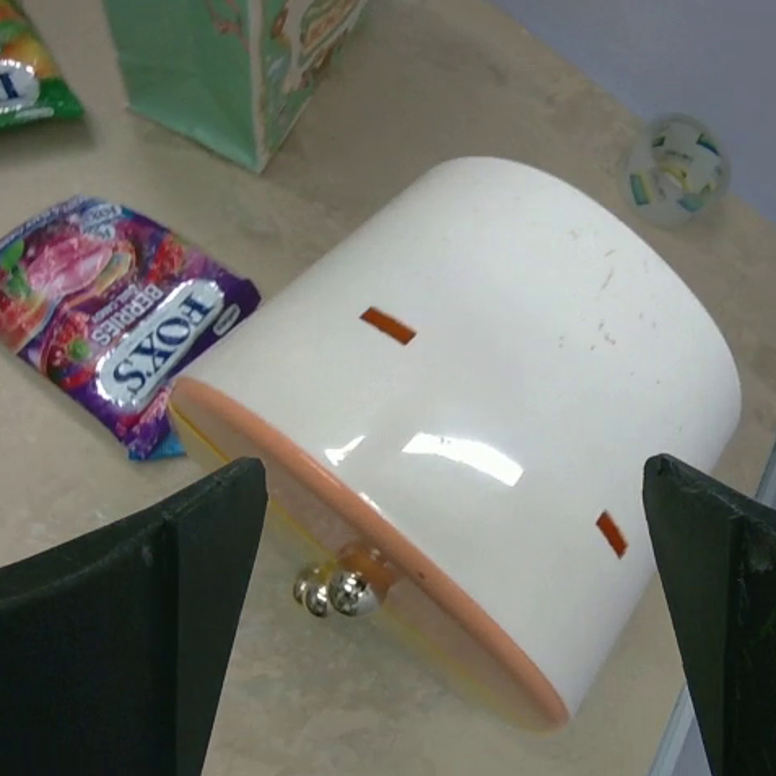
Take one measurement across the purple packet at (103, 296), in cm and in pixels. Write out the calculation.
Real size ≈ 12.1 cm
Endpoints: (44, 373), (159, 225)
Size in the image = √((159 - 44)² + (373 - 225)²) = 187 px
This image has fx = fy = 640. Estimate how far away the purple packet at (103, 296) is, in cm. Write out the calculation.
Depth = focal length × real size / size in the image = 640 × 12.1 / 187 = 41.4 cm
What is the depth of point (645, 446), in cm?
24.9
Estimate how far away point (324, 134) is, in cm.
52.1
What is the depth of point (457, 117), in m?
0.57
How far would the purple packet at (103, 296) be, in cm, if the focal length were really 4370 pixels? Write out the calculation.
Depth = focal length × real size / size in the image = 4370 × 12.1 / 187 = 282.8 cm
